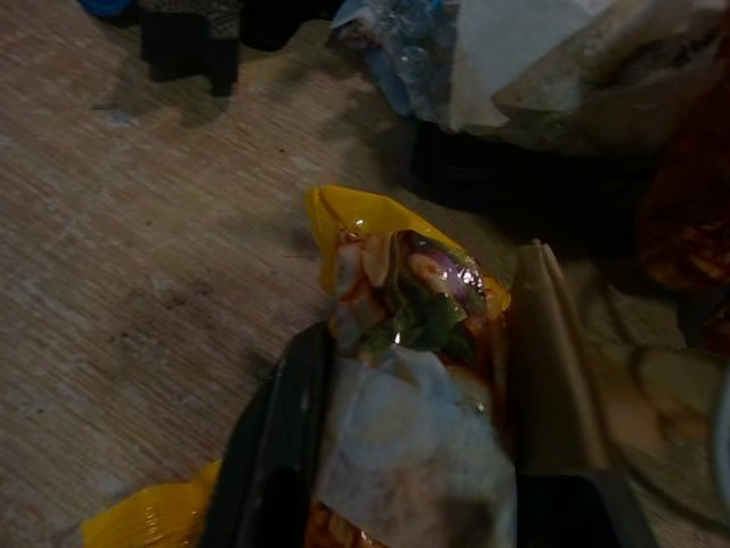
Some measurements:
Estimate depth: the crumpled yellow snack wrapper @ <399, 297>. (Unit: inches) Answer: About 3.3 inches
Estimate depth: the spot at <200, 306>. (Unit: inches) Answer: About 6.6 inches
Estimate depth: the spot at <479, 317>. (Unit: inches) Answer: About 3.3 inches
